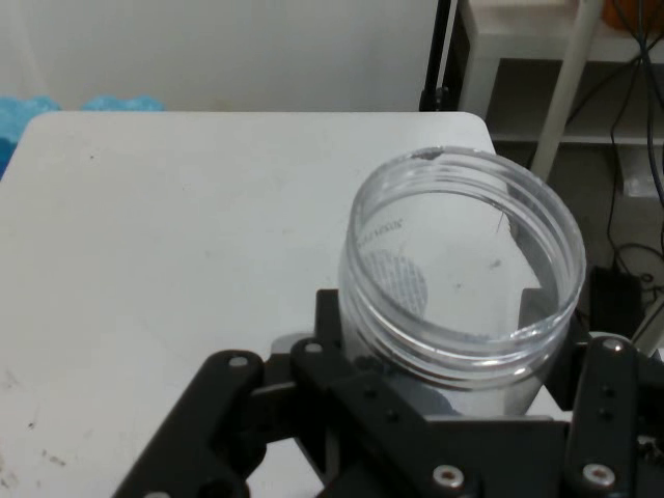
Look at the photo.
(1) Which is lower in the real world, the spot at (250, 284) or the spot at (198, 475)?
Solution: The spot at (250, 284)
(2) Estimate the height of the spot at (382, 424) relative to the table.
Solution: 40.0 centimeters
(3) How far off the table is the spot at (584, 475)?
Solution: 40.4 centimeters
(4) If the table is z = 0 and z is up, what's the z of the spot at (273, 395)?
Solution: 37.4 centimeters
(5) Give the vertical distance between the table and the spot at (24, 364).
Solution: 0.0 centimeters
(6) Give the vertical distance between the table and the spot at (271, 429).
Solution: 36.6 centimeters
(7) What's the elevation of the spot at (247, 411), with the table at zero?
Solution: 37.5 centimeters
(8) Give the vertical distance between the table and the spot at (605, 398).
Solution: 39.3 centimeters
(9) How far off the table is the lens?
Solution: 49.8 centimeters
